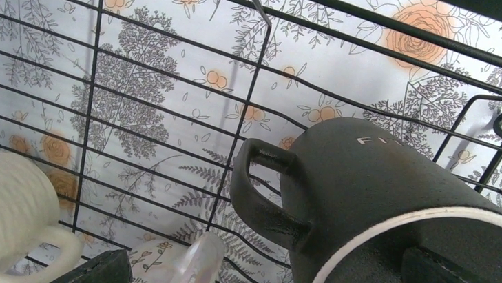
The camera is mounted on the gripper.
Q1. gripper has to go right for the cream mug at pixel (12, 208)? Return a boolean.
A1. false

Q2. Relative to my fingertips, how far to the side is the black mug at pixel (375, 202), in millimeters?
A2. right by 35mm

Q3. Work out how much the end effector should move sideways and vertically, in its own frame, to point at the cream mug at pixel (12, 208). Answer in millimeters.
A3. left by 181mm, down by 53mm

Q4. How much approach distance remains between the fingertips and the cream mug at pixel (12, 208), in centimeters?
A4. approx. 10.3cm

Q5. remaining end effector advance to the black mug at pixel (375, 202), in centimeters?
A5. approx. 0.7cm

